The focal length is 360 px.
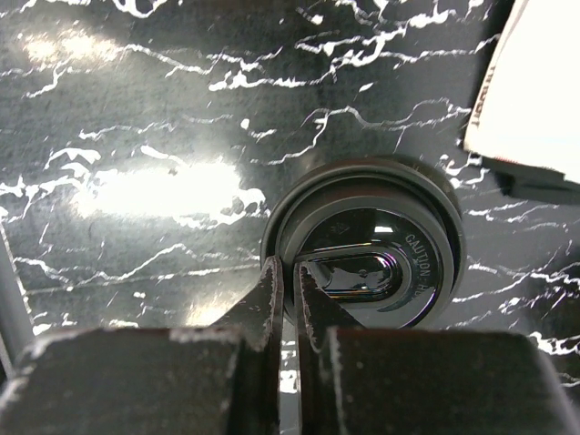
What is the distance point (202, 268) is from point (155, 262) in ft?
0.125

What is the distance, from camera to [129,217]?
27.9cm

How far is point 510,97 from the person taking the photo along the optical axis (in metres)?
0.261

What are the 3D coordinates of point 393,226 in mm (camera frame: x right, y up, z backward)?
(40, -3, -138)

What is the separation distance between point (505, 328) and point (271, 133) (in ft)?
0.924

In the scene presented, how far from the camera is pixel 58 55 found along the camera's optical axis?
0.817ft

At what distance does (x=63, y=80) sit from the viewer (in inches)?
9.96

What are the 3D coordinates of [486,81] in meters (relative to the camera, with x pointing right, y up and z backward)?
(0.151, 0.104, -0.270)

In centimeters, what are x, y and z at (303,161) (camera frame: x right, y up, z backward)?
(1.1, 4.4, -28.0)

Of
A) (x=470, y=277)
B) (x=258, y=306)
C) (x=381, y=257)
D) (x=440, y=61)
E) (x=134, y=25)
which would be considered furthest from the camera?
(x=470, y=277)

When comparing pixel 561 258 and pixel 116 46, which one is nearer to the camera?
pixel 116 46

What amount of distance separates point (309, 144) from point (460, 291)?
0.190 metres

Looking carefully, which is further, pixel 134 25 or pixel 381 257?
pixel 134 25

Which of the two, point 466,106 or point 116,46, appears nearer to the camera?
point 116,46

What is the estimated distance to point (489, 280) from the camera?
31.8 cm

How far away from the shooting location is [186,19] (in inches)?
9.85

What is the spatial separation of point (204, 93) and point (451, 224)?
0.648 ft

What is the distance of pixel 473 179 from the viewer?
295mm

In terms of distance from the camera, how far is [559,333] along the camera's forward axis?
338 millimetres

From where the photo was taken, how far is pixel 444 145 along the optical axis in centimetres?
28.6

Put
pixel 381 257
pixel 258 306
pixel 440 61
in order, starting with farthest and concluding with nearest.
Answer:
pixel 440 61 > pixel 381 257 > pixel 258 306

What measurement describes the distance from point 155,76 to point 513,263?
0.336 m

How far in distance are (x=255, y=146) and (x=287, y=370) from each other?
20.7cm
